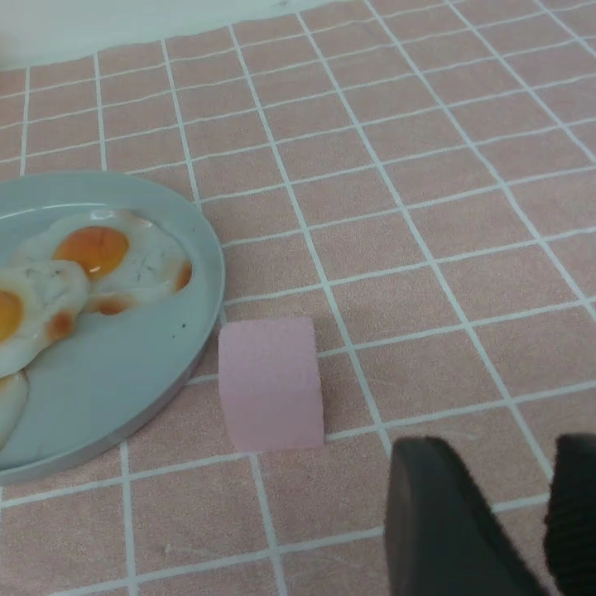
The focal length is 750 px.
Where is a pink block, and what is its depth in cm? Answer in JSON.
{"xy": [269, 365], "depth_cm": 25.4}
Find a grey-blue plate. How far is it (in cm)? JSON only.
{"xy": [111, 373], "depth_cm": 31.1}
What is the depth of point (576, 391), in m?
0.273
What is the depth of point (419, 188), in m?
0.370
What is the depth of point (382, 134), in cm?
40.7
